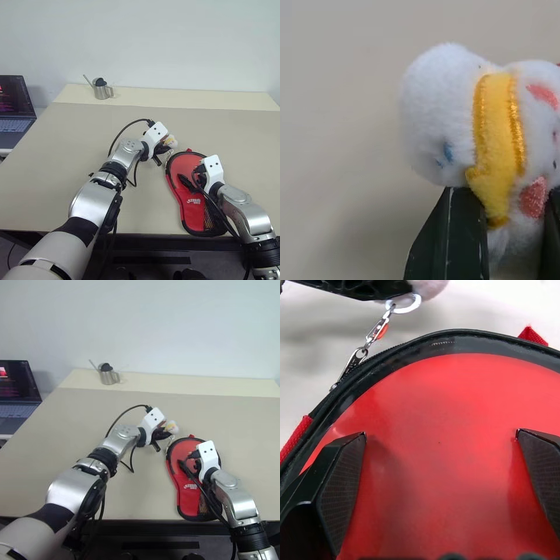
> Along the viewing direction, how far away is the small white plush charm seen at (491, 137)?
It's roughly 0.072 m from the lens.
> Tell me the distance between point (541, 121) and the small white plush charm seen at (491, 137).
It's about 0.011 m.
> Report the depth value at point (454, 176).
About 0.077 m.
> Report the depth value at point (432, 127).
I'd estimate 0.077 m.
> how far apart point (431, 96) and point (510, 224)
About 0.031 m.
